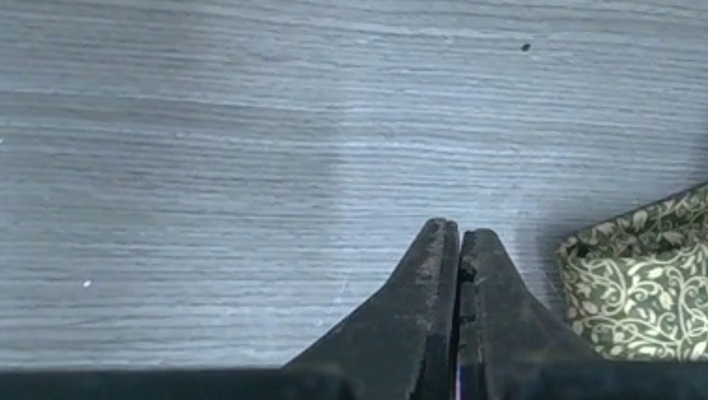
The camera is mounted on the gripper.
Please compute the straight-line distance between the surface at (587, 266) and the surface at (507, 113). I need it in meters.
0.06 m
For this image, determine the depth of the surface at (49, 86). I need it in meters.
0.23 m
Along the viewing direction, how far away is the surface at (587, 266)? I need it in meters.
0.25 m
